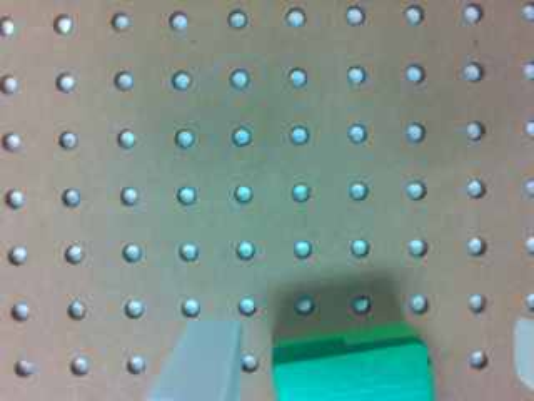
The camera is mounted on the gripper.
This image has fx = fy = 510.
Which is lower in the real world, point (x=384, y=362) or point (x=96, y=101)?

Point (x=96, y=101).

